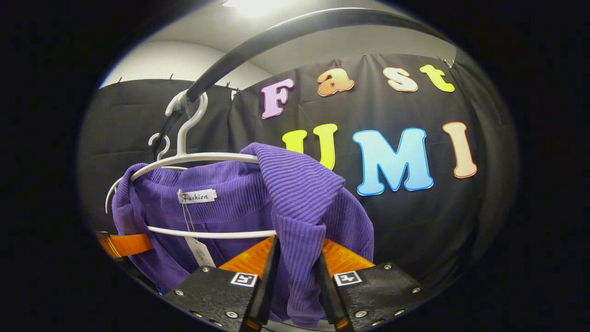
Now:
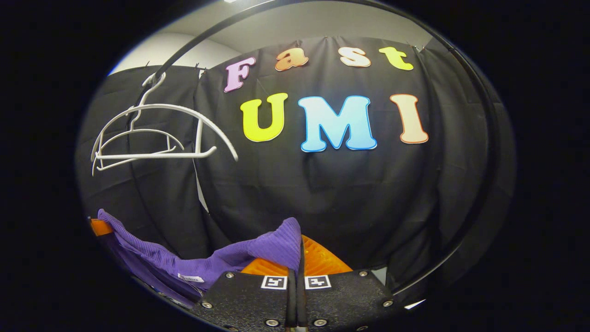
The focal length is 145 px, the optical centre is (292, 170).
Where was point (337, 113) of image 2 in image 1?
[395, 150]
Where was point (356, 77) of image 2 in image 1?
[408, 104]
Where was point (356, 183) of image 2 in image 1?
[410, 224]
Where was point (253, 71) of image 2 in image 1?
[292, 95]
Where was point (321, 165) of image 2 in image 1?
[377, 208]
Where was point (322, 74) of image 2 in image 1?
[373, 101]
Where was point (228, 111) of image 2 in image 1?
[268, 141]
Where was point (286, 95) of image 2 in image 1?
[335, 126]
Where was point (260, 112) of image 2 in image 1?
[306, 146]
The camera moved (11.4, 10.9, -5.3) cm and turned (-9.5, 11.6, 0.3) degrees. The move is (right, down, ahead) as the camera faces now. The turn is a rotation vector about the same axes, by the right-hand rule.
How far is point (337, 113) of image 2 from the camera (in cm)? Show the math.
In image 1: (395, 150)
Lens distortion: too large to triangulate
Depth by eye ≈ 60.7 cm
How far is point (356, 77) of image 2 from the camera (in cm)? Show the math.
In image 1: (408, 104)
Lens distortion: too large to triangulate
Depth by eye ≈ 54.9 cm
